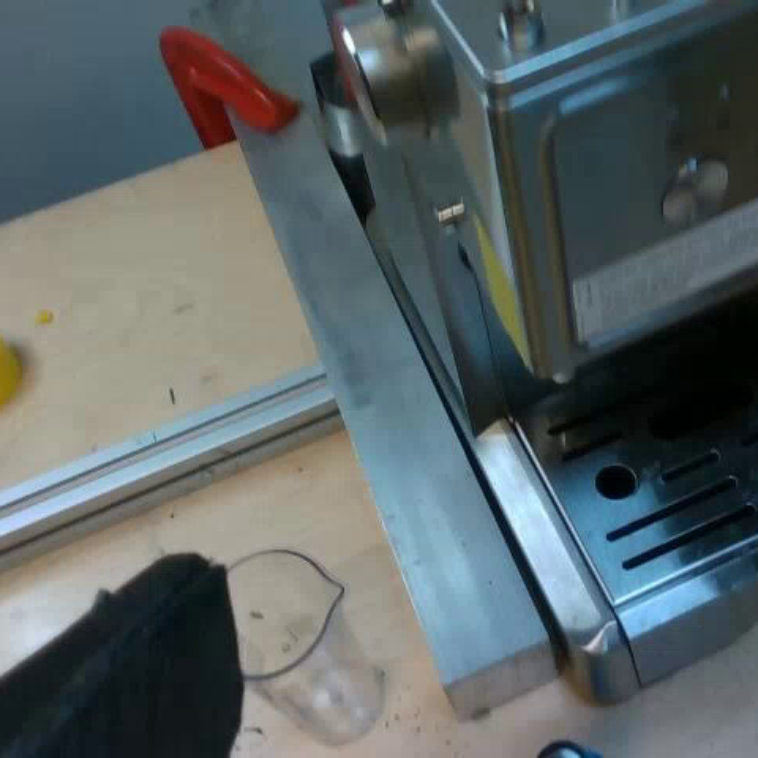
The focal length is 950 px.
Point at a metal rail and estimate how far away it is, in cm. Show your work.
Location: (155, 458)
Edge pixels: (145, 436), (171, 497)
Apparent size = sqrt((171 - 145)^2 + (497 - 436)^2) = 66 px
True size: about 3.6 cm
Distance = focal length * true size / apparent size = 950 * 3.6 / 66 = 51.8 cm
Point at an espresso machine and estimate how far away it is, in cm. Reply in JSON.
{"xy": [676, 206], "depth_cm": 24.0}
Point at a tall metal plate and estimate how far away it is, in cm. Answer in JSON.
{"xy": [392, 427], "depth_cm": 48.5}
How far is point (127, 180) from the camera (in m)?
0.69
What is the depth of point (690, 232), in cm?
25.1
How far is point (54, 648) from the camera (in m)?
0.09
